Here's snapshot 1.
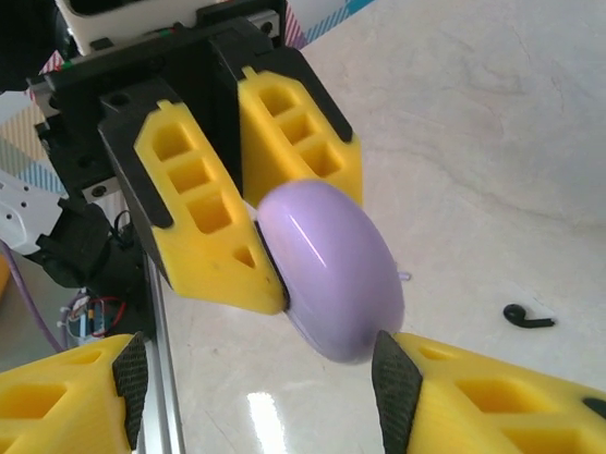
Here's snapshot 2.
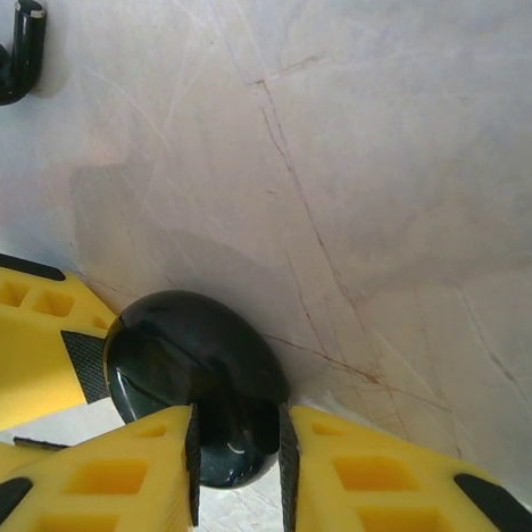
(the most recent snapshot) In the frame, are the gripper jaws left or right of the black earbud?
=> right
